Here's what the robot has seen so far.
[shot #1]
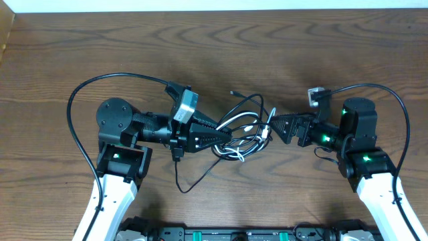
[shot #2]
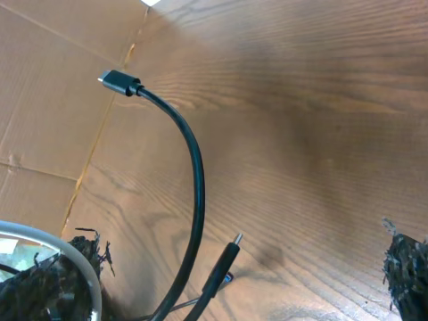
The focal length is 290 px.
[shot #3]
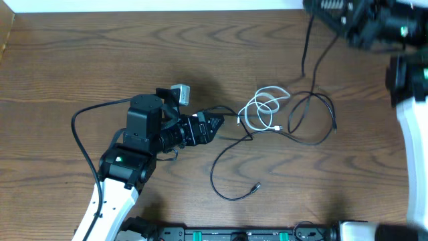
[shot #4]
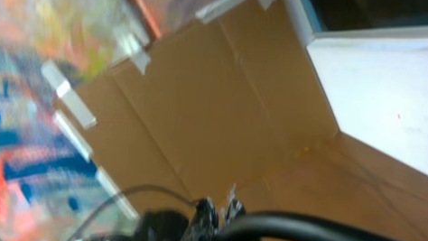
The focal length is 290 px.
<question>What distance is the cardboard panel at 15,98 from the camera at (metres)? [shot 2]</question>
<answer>0.803 m</answer>
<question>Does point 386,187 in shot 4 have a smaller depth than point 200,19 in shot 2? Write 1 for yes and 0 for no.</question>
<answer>0</answer>
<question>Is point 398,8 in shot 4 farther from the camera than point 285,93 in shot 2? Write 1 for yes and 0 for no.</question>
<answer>1</answer>
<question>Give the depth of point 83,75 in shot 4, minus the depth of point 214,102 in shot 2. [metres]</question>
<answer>0.455 m</answer>
